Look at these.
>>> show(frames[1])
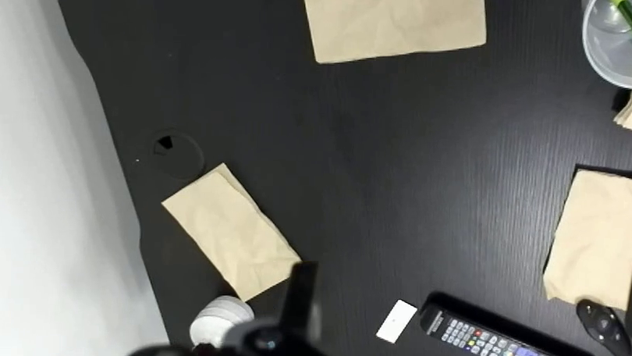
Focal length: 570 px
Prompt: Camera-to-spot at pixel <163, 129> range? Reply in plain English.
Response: The depth is 67 centimetres.

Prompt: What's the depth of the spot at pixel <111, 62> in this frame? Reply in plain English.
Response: Estimated at 65 centimetres.

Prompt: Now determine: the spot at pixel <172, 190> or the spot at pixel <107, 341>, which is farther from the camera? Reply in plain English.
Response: My answer is the spot at pixel <107, 341>.

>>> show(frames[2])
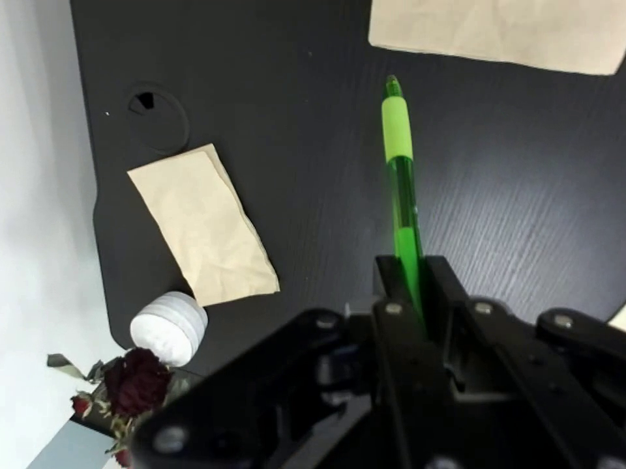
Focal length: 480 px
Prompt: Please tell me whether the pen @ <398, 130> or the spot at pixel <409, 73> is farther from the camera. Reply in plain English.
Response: The spot at pixel <409, 73>, it's more distant.

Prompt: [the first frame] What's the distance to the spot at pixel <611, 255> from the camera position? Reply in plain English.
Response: Depth: 59 centimetres.

